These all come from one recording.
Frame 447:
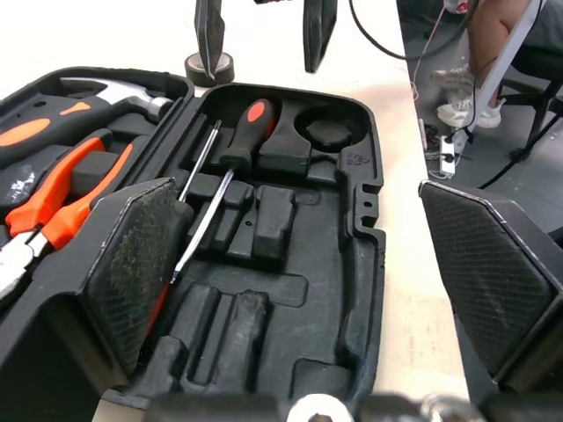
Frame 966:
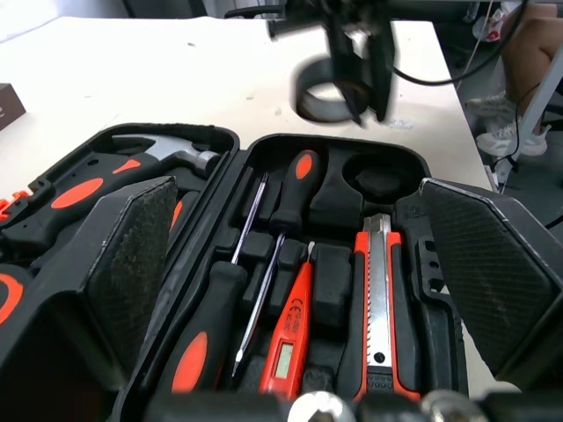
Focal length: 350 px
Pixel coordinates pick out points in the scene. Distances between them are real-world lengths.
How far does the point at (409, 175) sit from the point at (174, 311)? Roughly 0.187 m
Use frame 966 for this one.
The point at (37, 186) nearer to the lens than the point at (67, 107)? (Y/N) Y
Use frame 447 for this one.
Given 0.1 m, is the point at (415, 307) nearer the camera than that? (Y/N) N
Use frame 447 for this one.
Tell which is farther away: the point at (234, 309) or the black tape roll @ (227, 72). The black tape roll @ (227, 72)
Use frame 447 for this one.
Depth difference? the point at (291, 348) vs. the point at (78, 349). Roughly 0.116 m
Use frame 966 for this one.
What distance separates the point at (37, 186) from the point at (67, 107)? Roughly 0.241 m
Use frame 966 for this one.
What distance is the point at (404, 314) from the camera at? Roughly 0.176 m
